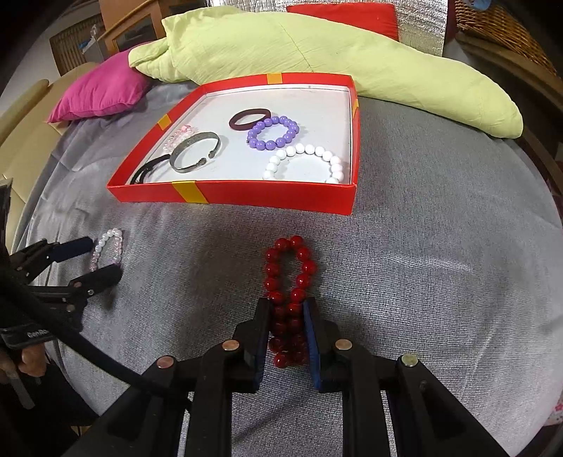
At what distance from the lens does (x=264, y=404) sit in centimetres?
9.9

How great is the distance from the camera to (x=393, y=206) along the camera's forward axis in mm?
155

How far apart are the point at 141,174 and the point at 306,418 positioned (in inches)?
11.23

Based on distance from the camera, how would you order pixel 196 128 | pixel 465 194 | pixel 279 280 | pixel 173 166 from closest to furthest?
pixel 279 280 → pixel 465 194 → pixel 173 166 → pixel 196 128

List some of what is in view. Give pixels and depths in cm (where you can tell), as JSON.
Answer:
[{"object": "red box", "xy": [246, 193], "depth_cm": 15.4}, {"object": "red bead bracelet", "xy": [289, 277]}, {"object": "lime green pillow", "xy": [316, 52]}]

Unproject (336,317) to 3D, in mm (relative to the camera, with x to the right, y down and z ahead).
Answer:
(30, 41, 120)

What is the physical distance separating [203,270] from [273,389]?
0.091 metres

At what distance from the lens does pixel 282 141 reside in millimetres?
189

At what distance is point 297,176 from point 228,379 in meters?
0.154

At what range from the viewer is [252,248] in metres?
0.149

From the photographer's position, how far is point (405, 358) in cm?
6.4

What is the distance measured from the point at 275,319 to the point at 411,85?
36.5cm

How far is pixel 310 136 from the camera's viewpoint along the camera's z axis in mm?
201

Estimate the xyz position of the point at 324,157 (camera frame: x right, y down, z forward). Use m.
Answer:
(0.034, -0.079, 0.175)

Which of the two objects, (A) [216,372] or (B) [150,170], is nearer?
(A) [216,372]

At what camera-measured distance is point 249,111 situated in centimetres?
23.4

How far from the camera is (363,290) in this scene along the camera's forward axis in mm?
126

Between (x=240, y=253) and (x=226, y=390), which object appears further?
(x=240, y=253)
